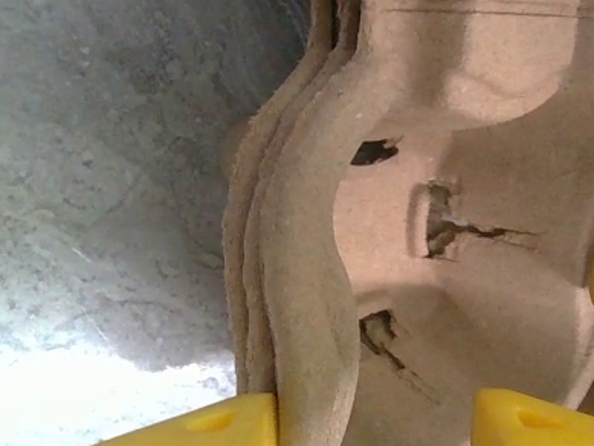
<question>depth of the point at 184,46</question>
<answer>approximately 123 mm</answer>
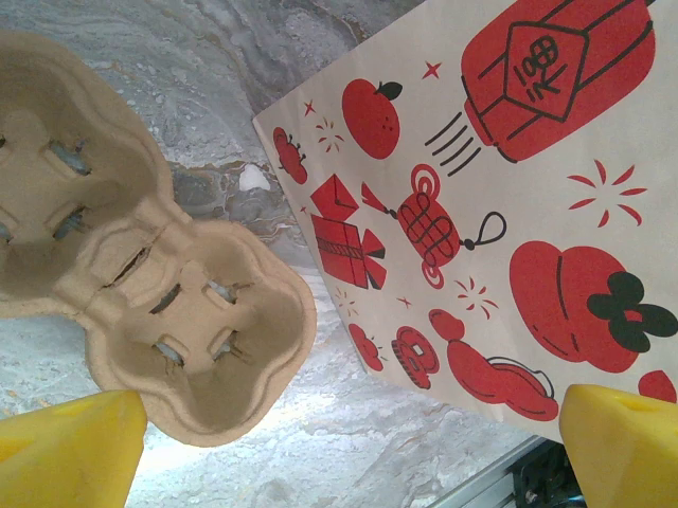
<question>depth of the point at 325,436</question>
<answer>approximately 306 mm</answer>
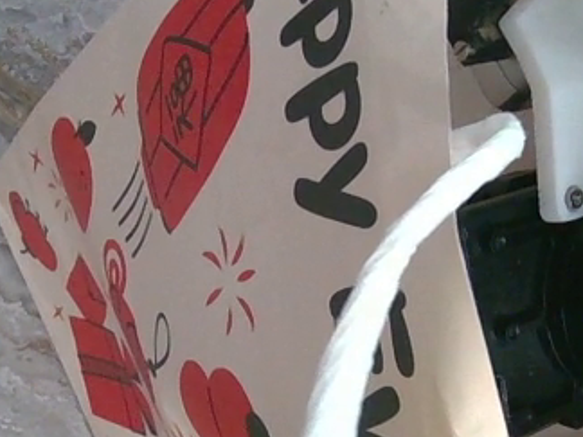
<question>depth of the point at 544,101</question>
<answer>approximately 176 mm</answer>
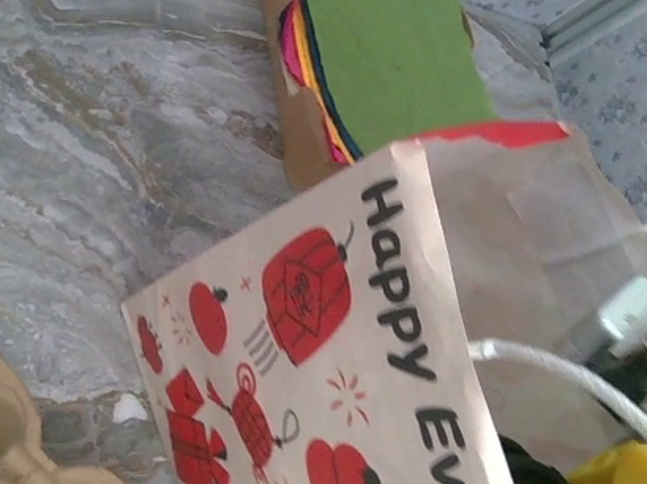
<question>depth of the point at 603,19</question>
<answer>approximately 836 mm</answer>
